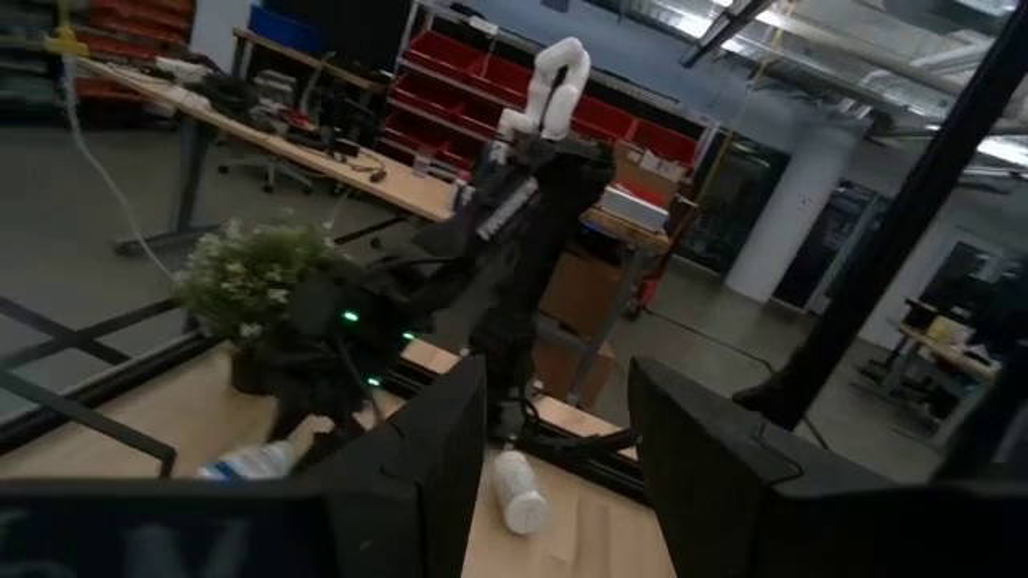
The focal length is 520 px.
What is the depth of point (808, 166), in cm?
550.5
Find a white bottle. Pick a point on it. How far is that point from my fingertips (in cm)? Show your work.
Where the fingertips would meet: pixel (565, 384), depth ≈ 11.0 cm
White bottle: pixel (522, 503), depth ≈ 58.3 cm
Ahead = object depth - fingertip depth = 58.3 - 11.0 = 47.3 cm
Right of the fingertips ≈ -0.4 cm
Down from the fingertips ≈ 21.6 cm
Distance = sqrt(ahead^2 + right^2 + down^2) = sqrt(47.3^2 + (-0.4)^2 + 21.6^2) = 52.0 cm
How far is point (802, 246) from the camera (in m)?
5.742
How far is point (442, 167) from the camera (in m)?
2.897
